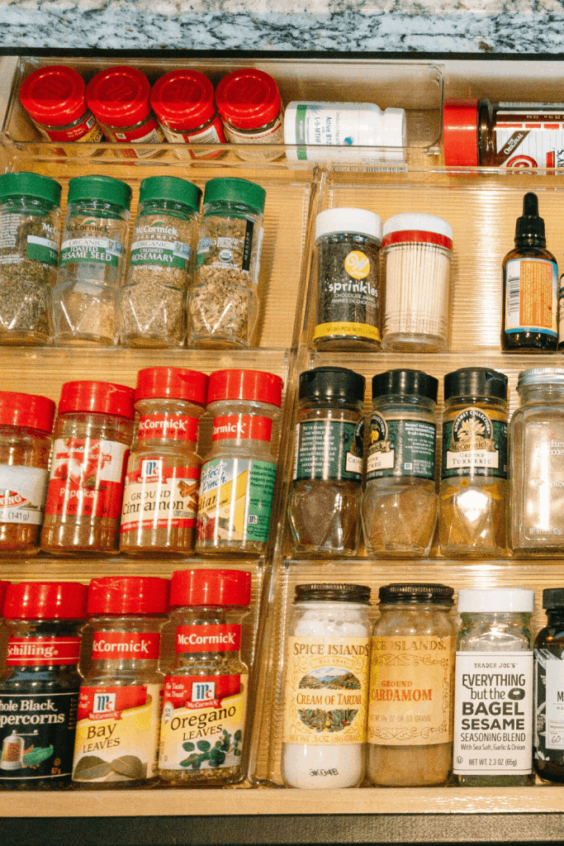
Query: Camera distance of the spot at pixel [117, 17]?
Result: about 0.691 m
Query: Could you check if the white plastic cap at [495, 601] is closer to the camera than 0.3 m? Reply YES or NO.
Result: NO
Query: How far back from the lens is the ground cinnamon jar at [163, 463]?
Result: about 0.651 m
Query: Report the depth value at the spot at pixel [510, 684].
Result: about 0.578 m
